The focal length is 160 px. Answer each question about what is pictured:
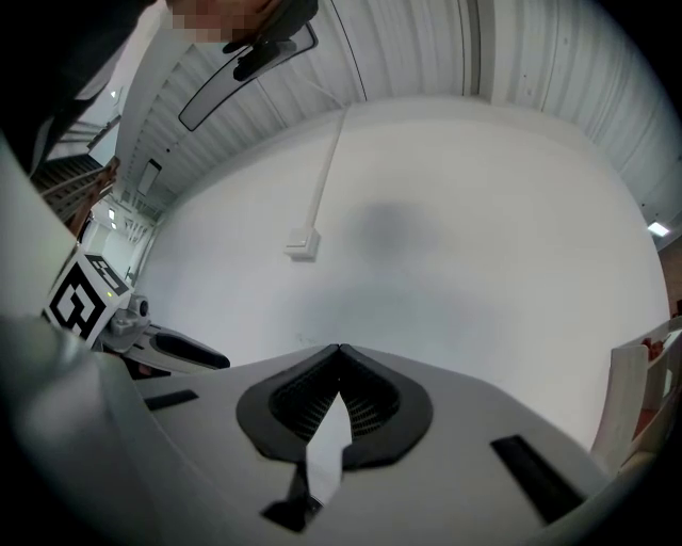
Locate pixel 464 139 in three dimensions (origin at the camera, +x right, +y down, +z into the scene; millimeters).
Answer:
(497, -521, 449)

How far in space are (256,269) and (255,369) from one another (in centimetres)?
53.9

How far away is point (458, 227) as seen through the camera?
13.83 inches

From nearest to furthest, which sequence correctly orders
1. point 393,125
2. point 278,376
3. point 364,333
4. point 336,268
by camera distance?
point 278,376, point 364,333, point 336,268, point 393,125

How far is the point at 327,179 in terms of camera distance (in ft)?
1.90

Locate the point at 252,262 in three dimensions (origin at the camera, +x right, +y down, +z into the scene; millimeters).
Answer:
(-328, -19, 551)

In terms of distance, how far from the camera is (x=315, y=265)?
45.0cm

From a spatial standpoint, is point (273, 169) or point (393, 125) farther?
point (273, 169)

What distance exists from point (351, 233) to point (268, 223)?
36.4 cm

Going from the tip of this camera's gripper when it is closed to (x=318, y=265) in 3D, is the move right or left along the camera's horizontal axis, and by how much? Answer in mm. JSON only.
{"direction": "left", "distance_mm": 57}

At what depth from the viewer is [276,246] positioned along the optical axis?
21.03 inches

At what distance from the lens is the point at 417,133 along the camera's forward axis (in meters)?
0.53

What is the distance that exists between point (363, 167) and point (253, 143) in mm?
1476

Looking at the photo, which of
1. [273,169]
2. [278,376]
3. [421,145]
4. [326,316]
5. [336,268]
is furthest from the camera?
[273,169]

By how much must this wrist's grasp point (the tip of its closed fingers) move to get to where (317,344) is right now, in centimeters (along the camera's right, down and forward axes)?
(-5.1, 13.4, 26.1)

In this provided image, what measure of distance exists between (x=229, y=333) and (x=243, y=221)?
0.50 metres

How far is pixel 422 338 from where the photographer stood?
0.30 metres

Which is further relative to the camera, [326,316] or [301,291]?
[301,291]

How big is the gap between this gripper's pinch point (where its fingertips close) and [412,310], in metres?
0.28

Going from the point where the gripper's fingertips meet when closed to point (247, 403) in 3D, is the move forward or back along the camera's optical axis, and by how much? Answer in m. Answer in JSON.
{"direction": "back", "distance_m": 0.068}

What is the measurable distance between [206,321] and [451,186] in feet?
3.35

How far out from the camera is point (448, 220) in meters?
0.37

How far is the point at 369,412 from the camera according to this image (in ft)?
0.21

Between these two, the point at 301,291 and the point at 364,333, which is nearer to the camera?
the point at 364,333

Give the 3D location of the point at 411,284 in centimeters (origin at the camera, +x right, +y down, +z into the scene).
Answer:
(16.0, 3.7, 34.7)

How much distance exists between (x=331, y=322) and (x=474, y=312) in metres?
0.32

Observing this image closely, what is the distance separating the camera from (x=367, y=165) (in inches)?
21.20
